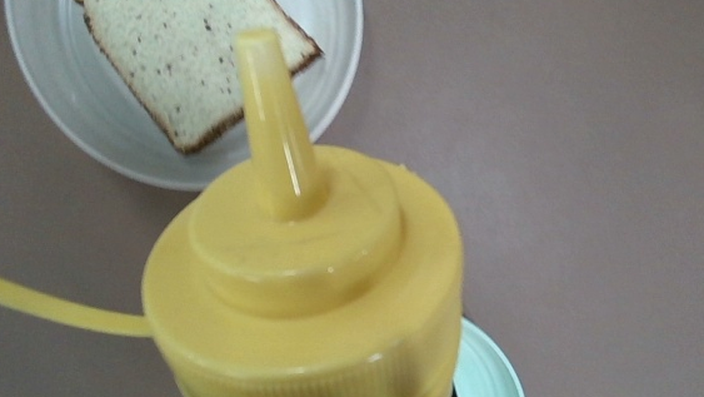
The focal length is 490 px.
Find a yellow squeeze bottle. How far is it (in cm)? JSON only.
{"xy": [301, 288], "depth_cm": 7.6}
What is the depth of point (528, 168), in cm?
32.8
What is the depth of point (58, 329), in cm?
32.2
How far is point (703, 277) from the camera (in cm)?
35.0
